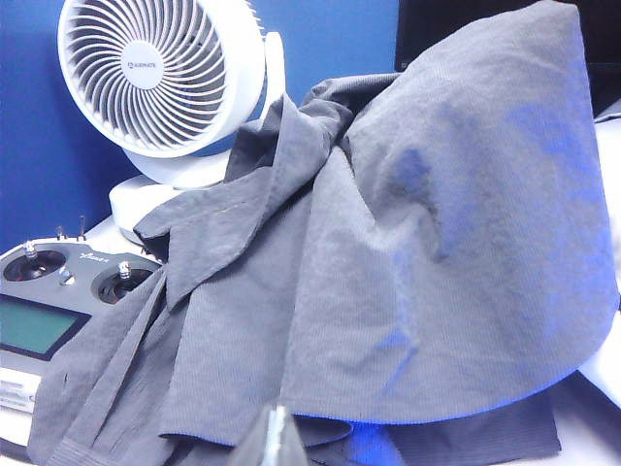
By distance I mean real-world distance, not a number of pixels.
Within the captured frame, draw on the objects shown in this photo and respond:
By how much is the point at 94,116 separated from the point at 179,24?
0.446 feet

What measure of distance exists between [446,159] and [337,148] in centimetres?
8.7

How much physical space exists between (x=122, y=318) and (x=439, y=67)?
24.8 centimetres

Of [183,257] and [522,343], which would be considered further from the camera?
[183,257]

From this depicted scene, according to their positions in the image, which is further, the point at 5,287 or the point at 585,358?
the point at 5,287

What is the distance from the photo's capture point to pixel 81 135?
1.678 ft

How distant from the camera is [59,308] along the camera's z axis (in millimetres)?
302

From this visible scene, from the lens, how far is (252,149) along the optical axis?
38.7cm

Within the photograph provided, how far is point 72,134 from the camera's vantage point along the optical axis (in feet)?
1.633

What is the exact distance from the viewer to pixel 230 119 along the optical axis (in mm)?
464

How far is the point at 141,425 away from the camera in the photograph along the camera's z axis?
0.227 m

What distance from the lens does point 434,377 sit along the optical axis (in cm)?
22.0

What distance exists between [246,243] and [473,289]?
0.438 feet

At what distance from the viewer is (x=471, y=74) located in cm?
24.6

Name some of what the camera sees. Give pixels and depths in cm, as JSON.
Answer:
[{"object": "remote controller", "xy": [58, 291], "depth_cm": 31.7}, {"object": "white round fan", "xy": [160, 78], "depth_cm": 45.5}, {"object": "gray clothes", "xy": [408, 252], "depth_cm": 24.1}]

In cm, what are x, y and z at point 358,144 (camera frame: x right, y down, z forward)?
(2.6, -6.0, 29.2)

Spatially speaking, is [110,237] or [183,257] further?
[110,237]

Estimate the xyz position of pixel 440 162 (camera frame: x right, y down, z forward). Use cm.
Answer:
(6.7, -3.9, 24.3)
